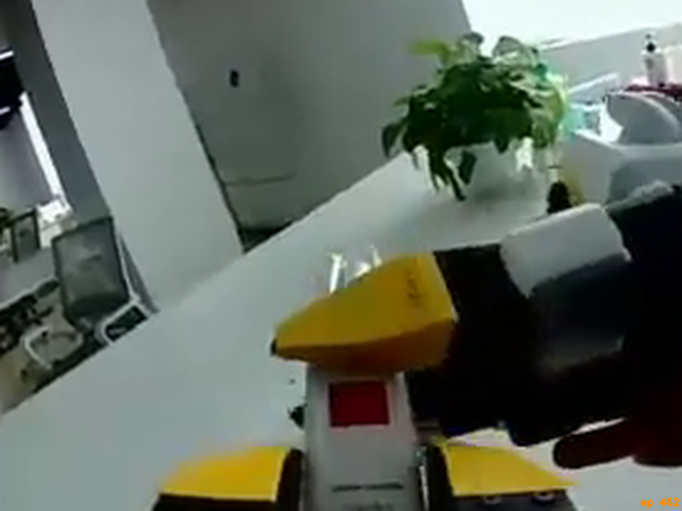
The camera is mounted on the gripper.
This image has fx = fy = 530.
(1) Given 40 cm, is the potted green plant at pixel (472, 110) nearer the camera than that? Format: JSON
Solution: {"answer": false}
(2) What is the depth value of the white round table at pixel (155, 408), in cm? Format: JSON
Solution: {"answer_cm": 76.6}
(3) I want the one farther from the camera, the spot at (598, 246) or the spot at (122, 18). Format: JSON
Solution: {"answer": "spot at (122, 18)"}
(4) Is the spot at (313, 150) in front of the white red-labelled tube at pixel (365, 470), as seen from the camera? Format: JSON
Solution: {"answer": false}
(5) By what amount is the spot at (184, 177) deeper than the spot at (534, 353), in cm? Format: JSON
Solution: {"answer_cm": 289.3}
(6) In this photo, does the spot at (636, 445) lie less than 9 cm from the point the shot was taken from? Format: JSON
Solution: {"answer": false}
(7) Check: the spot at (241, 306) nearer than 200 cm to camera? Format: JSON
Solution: {"answer": true}
